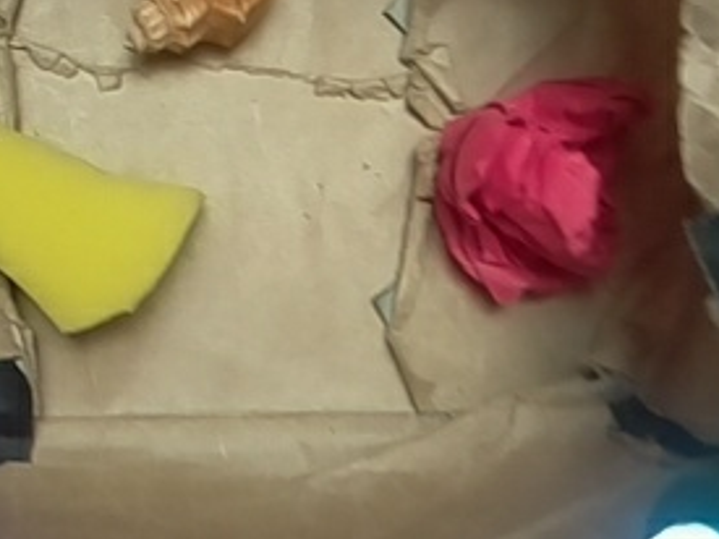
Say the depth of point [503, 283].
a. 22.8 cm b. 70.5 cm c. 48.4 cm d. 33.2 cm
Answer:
a.
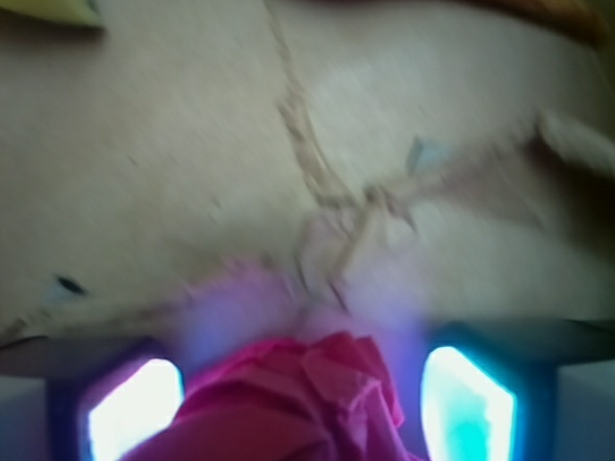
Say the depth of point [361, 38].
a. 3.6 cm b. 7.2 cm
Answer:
b.
